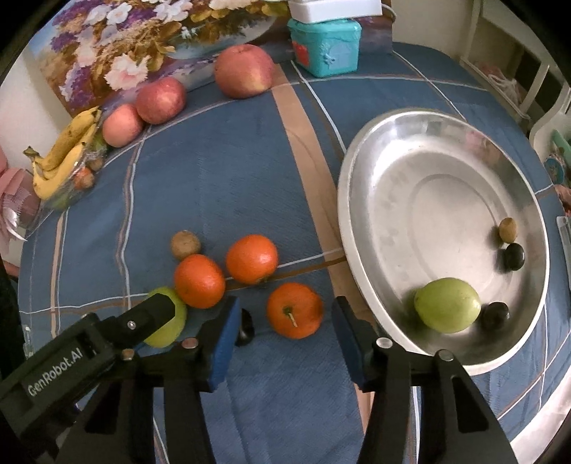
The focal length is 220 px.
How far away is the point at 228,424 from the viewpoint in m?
0.130

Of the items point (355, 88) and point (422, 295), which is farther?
point (355, 88)

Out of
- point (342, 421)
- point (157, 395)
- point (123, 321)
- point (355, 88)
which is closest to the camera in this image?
point (123, 321)

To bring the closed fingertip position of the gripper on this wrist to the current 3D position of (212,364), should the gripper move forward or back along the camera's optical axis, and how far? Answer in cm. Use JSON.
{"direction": "back", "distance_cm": 6.3}

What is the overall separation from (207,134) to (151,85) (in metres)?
0.142

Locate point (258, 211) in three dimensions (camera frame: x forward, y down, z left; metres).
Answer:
(0.177, -0.028, 0.021)

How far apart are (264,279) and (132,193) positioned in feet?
0.657

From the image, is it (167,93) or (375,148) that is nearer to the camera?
(375,148)

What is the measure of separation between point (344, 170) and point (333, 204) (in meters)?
0.032

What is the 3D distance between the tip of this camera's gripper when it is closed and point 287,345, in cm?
3.9

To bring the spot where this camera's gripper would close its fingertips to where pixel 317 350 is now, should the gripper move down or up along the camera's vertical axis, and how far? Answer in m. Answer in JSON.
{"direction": "down", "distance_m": 0.038}

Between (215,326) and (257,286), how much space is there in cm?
7.4

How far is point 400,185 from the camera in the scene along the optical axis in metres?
0.167

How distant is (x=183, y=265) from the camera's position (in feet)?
0.472

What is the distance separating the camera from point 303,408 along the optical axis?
12.9cm

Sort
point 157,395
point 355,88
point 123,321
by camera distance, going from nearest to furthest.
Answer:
point 123,321 < point 157,395 < point 355,88

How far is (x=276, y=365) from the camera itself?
0.142m

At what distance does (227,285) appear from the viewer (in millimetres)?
164

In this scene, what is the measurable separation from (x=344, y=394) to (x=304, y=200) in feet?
0.502

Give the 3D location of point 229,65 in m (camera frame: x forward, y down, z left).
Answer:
(0.184, -0.207, 0.064)

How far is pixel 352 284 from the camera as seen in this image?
0.493 feet

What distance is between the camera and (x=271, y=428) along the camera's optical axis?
0.126 m

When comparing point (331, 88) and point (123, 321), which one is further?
point (331, 88)

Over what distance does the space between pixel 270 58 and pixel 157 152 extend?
0.186m

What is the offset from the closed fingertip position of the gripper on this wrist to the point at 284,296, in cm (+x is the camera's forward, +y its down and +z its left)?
(0.3, -0.5, 0.1)

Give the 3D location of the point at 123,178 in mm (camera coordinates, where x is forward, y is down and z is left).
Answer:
(227, -89, 216)

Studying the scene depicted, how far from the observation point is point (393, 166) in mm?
171
